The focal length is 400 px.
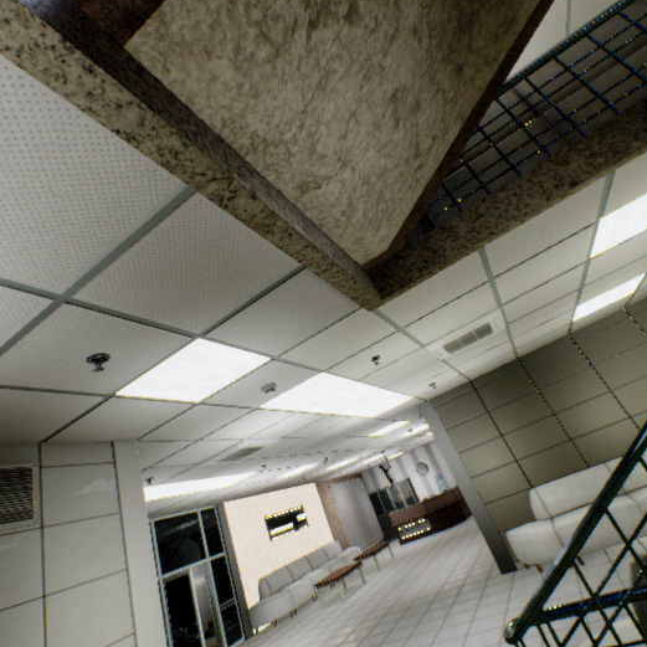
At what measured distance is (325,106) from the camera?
2.00 meters

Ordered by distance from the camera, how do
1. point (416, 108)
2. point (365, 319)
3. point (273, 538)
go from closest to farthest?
1. point (416, 108)
2. point (365, 319)
3. point (273, 538)

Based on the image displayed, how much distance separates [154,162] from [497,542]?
871 cm

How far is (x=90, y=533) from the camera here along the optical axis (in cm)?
348

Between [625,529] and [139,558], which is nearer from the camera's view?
[139,558]

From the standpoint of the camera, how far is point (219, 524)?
1144cm

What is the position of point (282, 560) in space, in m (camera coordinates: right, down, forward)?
(-1.34, 7.54, 12.91)

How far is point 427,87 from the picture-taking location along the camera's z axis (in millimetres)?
2566

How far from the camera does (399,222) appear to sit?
124 inches

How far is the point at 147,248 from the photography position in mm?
1913

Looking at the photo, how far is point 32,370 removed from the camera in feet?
8.02

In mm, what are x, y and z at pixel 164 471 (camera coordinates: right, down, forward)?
(-2432, 2239, 5992)

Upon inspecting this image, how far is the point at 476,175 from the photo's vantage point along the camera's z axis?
11.2 feet

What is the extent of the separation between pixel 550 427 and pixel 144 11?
8660mm

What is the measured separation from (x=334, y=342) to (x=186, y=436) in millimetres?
2364

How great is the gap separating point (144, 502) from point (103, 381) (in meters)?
1.82

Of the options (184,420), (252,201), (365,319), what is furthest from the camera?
(184,420)

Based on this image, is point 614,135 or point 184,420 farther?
point 184,420

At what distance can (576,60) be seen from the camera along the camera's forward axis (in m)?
3.35

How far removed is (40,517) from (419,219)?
13.1 ft

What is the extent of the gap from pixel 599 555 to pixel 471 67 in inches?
292

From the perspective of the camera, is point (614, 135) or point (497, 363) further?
point (497, 363)

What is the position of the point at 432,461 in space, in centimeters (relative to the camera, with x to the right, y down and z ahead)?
(524, 664, 1994)
